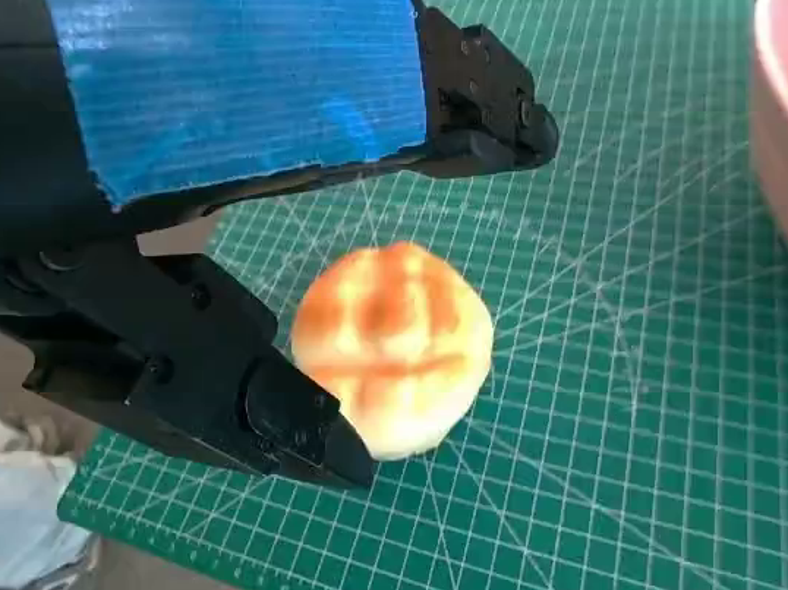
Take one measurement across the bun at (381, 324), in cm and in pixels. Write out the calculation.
True span ≈ 7.4 cm
Endpoints: (331, 264), (460, 418)
Span in the image = √((460 - 331)² + (418 - 264)²) = 201 px
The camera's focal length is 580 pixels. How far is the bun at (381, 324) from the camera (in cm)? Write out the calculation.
Distance = focal length × true span / span in the image = 580 × 7.4 / 201 = 21.4 cm
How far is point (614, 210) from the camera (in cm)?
26.0
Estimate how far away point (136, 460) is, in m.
0.235
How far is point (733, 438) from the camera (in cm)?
19.8
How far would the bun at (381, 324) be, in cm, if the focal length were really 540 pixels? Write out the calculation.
Distance = focal length × true span / span in the image = 540 × 7.4 / 201 = 19.9 cm
